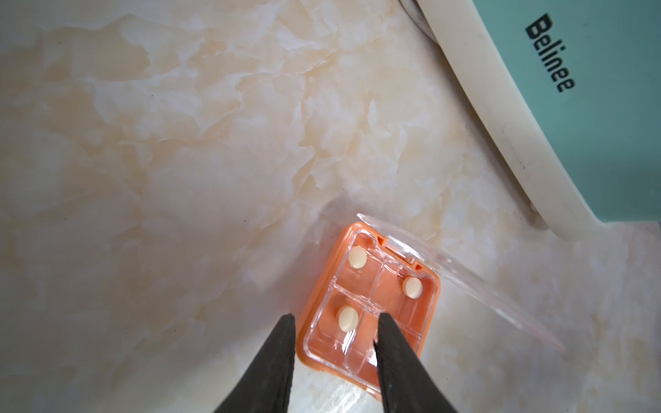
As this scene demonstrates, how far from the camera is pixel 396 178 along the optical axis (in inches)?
6.06

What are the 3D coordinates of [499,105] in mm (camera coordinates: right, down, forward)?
(123, -65, 168)

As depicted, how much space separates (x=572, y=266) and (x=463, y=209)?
0.456 ft

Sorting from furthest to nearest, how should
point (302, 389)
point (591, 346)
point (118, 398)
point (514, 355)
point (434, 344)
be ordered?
point (591, 346), point (514, 355), point (434, 344), point (302, 389), point (118, 398)

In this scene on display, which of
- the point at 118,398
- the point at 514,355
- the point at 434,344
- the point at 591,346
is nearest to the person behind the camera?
the point at 118,398

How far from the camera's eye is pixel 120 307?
0.09 m

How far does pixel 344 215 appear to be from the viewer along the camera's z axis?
0.449 ft

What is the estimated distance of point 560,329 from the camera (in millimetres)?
193

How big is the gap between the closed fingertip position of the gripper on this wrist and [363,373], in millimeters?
38

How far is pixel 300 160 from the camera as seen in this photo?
131mm

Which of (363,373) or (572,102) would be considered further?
(572,102)

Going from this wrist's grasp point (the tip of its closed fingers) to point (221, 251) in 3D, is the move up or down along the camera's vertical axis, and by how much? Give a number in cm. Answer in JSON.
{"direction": "up", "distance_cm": 2.8}

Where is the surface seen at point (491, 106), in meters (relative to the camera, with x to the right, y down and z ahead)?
(0.119, -0.065, 0.171)

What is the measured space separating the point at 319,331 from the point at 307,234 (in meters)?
0.04

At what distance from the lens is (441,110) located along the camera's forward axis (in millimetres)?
177

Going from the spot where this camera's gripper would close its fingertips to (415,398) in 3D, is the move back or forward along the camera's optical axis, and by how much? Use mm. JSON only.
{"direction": "back", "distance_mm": 38}

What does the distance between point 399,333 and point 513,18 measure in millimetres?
186

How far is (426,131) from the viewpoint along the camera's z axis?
169 millimetres

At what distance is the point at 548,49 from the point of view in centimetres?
14.1

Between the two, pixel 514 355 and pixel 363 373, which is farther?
pixel 514 355

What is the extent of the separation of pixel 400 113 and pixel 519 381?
0.661ft

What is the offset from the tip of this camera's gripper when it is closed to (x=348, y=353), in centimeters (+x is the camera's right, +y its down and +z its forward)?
(0.8, 2.0, 1.8)

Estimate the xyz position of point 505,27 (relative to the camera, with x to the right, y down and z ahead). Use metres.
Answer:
(0.112, -0.104, 0.148)

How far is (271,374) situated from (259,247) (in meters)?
0.06

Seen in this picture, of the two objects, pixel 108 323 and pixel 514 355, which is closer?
pixel 108 323

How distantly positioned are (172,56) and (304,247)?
4.42 inches

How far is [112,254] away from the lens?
0.10 metres
